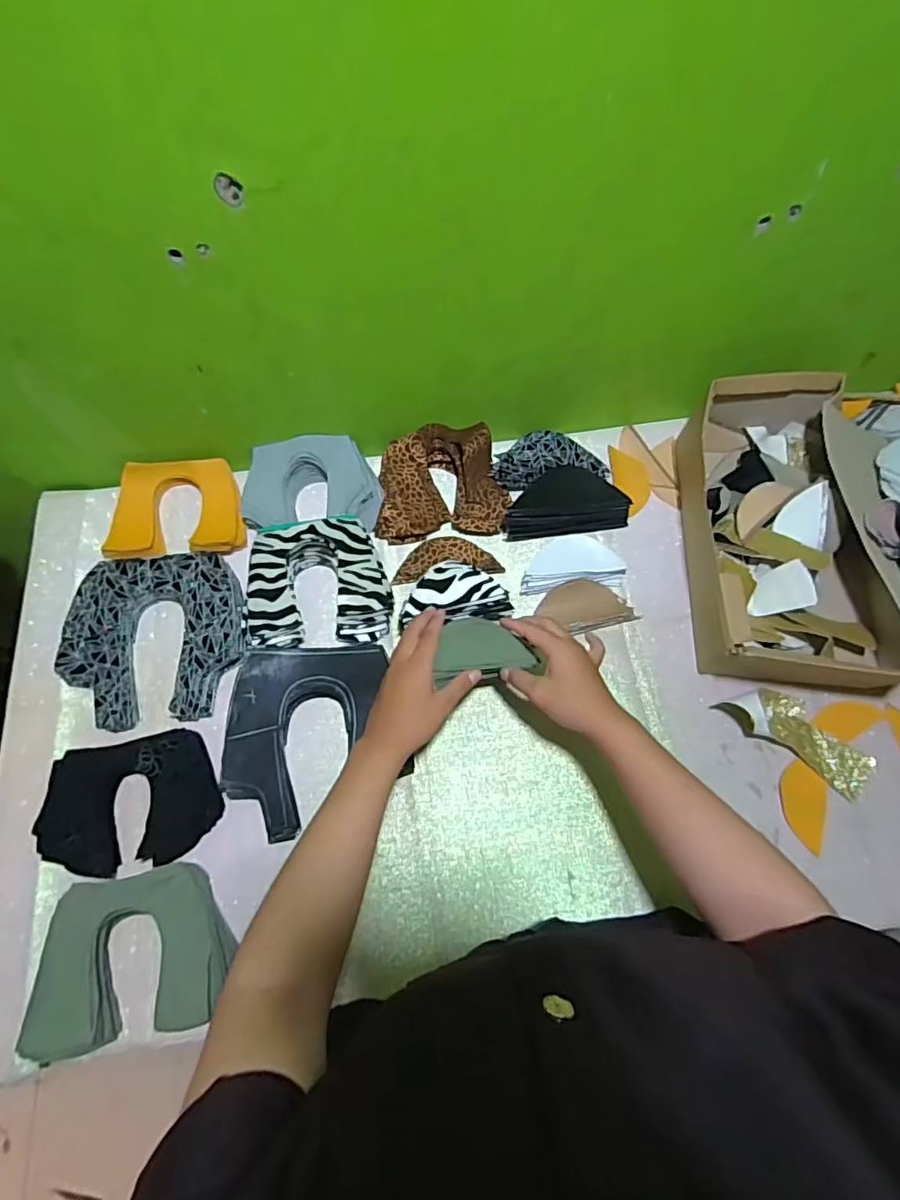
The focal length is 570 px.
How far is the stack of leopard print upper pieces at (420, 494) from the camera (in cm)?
69.6
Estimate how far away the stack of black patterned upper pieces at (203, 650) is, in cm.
63.5
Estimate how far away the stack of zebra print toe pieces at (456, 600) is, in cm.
63.0
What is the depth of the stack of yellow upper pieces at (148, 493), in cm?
69.0
